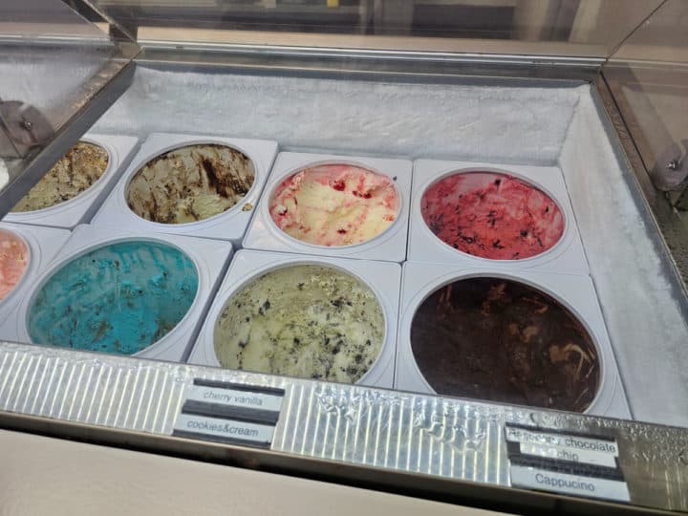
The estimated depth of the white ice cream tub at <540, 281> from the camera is 72.9 cm.
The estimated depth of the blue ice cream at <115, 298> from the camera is 81.3 cm.
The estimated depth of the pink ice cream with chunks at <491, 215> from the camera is 88.6 cm.
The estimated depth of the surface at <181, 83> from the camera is 86.3 cm.
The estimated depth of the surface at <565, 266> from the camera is 74.9 cm.
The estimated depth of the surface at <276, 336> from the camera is 78.9 cm.
